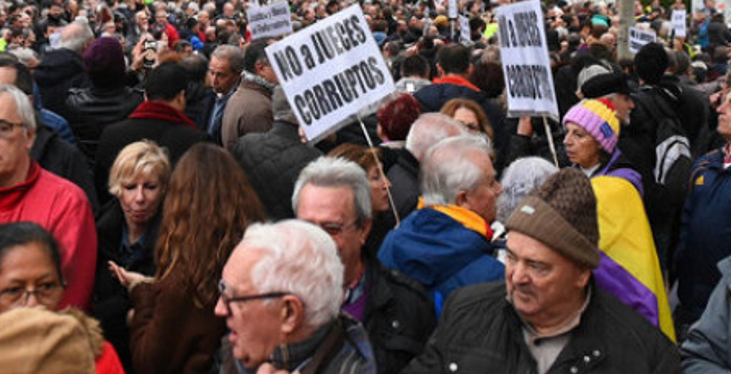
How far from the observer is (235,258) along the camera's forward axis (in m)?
3.31

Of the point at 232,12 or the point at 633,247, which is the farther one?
the point at 232,12

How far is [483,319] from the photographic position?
3.66 meters

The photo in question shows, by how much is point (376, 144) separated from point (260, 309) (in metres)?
4.19

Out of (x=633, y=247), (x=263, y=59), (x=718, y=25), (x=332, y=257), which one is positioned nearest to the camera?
(x=332, y=257)

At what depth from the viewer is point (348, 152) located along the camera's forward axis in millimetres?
5558

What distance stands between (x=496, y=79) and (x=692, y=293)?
3.50 m

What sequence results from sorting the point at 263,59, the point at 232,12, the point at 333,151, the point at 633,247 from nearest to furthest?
the point at 633,247
the point at 333,151
the point at 263,59
the point at 232,12

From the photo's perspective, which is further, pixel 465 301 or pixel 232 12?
pixel 232 12

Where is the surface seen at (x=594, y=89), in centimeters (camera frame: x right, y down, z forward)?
(135, -58, 750)

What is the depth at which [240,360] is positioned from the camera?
3341mm

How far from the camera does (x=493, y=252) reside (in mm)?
4492

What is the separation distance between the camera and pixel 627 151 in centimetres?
765

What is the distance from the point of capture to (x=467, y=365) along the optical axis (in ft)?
11.7

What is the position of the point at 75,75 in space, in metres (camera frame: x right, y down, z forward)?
(-2.07, -0.80, 8.70)

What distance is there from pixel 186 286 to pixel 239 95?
4020 millimetres

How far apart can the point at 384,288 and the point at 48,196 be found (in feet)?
5.02

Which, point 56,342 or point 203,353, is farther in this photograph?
point 203,353

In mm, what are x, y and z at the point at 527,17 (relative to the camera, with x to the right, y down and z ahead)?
(882, -929, 6873)

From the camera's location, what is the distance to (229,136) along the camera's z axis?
25.7 ft

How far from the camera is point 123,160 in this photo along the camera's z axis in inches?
197

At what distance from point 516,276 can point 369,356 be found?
0.48 meters

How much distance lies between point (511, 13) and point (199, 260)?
3382 millimetres
